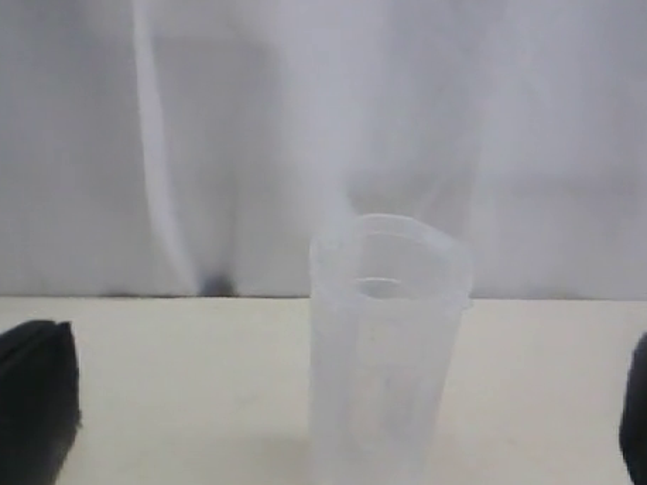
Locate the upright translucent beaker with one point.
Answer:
[386, 382]

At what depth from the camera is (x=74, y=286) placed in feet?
1.883

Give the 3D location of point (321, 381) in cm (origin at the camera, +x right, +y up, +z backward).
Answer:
(-0.1, -7.2, -36.3)

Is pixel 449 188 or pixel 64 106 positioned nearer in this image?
pixel 64 106

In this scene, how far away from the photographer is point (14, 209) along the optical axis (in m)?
0.531

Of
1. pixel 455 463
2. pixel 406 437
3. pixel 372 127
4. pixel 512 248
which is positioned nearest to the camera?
pixel 406 437

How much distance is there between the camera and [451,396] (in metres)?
0.507

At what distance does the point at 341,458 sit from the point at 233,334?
0.647 ft

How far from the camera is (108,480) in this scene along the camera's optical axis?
43.4 cm

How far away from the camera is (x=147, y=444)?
45.7 centimetres

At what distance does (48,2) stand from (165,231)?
0.599 ft

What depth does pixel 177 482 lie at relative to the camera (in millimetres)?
434

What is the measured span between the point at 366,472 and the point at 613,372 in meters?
0.260

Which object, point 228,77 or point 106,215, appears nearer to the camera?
point 228,77

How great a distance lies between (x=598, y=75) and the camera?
0.504 m

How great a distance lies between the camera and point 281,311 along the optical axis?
0.581m

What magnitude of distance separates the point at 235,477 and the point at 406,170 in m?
0.252

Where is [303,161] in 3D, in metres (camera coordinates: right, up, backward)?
(-0.015, 0.060, -0.520)
